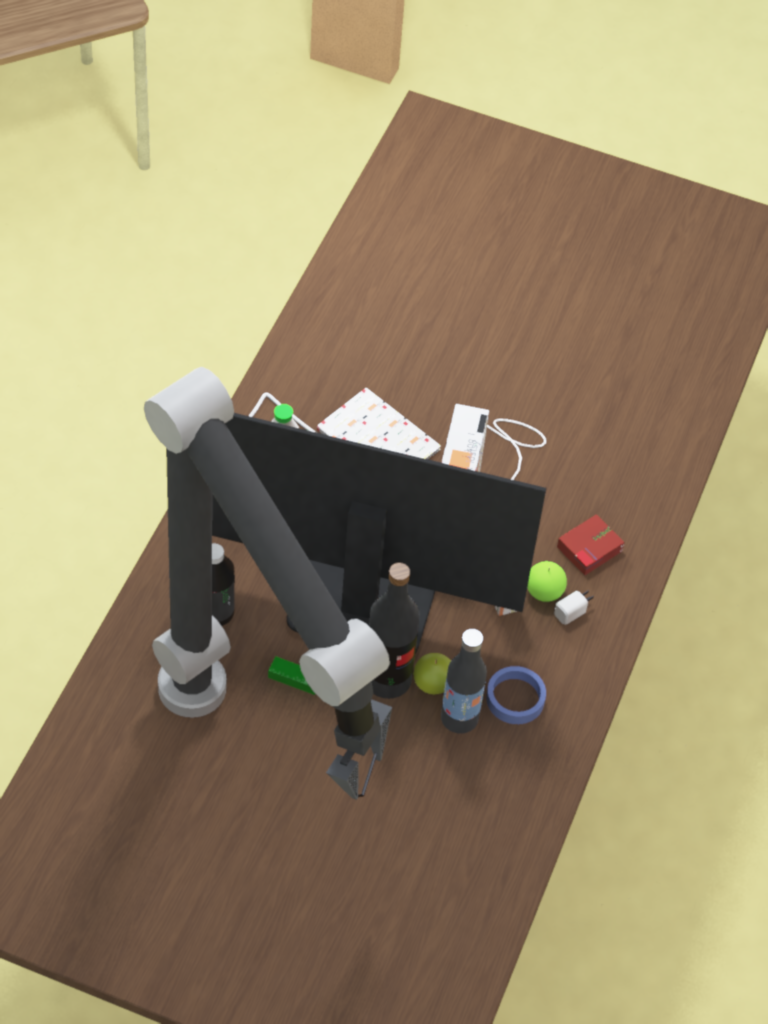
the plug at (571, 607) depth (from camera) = 3.64m
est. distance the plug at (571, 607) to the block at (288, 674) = 0.47m
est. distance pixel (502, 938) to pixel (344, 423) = 0.99m
